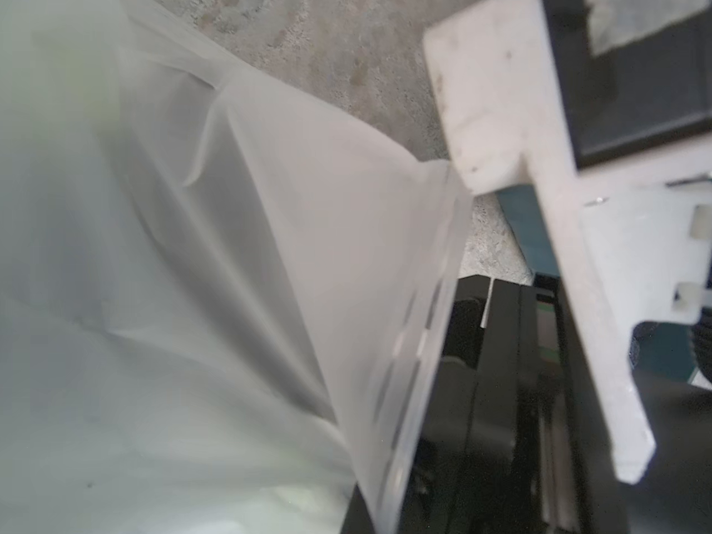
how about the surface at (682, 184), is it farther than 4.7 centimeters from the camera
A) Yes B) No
A
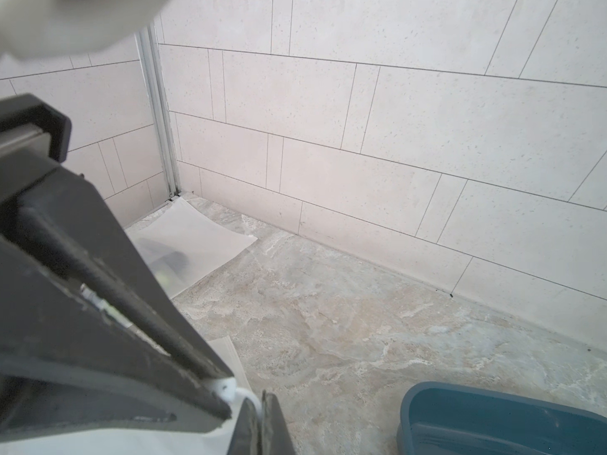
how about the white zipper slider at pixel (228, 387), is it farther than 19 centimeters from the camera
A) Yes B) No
B
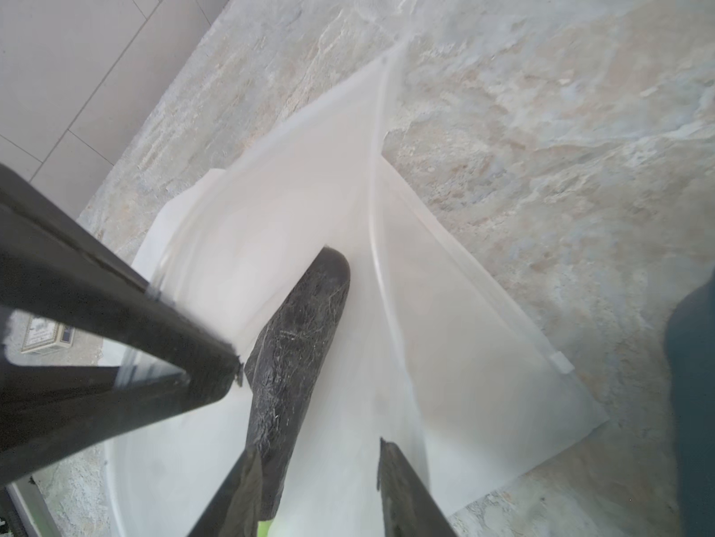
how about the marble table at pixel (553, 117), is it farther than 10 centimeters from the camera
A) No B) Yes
B
